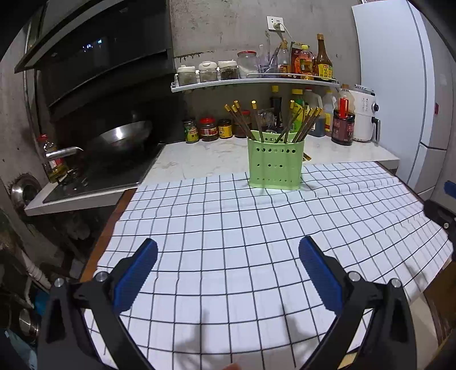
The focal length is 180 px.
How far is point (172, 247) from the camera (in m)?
0.317
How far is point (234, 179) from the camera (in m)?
0.507
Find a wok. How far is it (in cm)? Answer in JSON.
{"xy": [122, 139], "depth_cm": 56.1}
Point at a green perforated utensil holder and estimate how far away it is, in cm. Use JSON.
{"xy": [274, 165], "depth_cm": 41.3}
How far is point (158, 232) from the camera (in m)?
0.352
